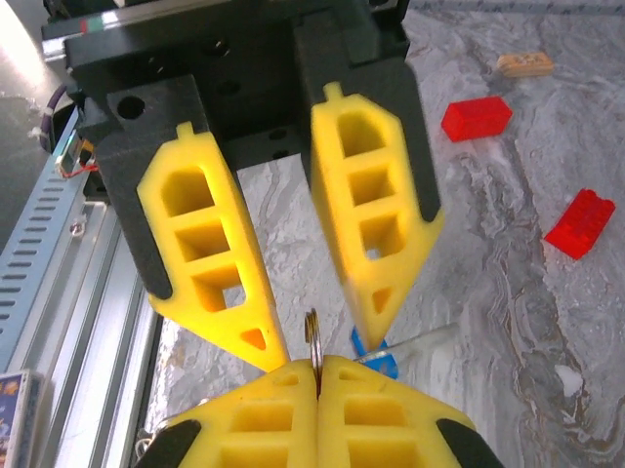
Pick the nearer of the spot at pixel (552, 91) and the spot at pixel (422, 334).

The spot at pixel (422, 334)

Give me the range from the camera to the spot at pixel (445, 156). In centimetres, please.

38.8cm

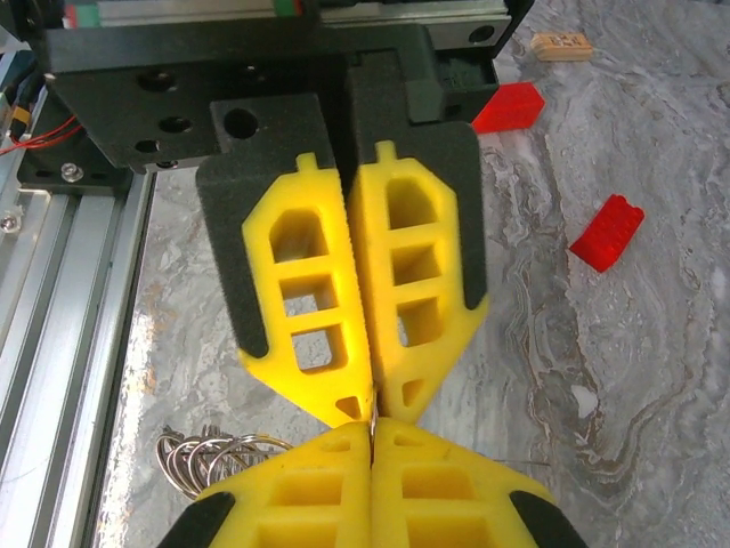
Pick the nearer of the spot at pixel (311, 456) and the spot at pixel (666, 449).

The spot at pixel (311, 456)

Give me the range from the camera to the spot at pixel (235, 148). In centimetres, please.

8.1cm

